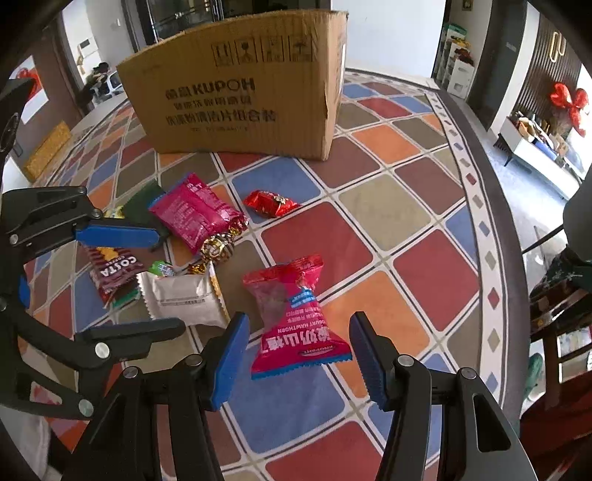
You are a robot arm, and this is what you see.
If paper is unrolled rightward across the image from beyond both, which of the Costa packet at (115, 270) or the red hawthorn packet at (296, 315) vanishes under it first?
Answer: the Costa packet
To tow the Costa packet at (115, 270) farther from the small red candy at (272, 204), which way should the robot drag it, left or right?
Answer: left
With left and right reversed by mistake, which of the small red candy at (272, 204) or the beige wrapped bar would be picked as 'the one on the left'?
Answer: the small red candy
Working leftmost-first in the camera view, which should be grasped before the other, the red hawthorn packet at (296, 315) or the beige wrapped bar?
Answer: the beige wrapped bar
Suppose the image is rotated 180 degrees. Which of the beige wrapped bar or the small red candy at (272, 204) would end up nearer the bottom edge?
Answer: the small red candy
